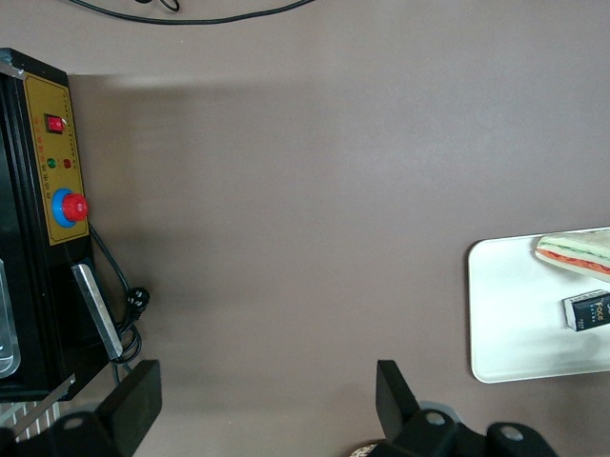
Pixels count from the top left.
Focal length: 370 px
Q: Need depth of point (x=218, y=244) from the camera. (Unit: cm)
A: 59.5
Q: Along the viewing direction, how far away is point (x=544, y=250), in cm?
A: 58.6
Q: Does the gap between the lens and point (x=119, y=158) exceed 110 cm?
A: No
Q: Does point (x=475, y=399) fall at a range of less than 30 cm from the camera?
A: No
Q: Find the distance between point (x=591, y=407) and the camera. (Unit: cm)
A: 66.4
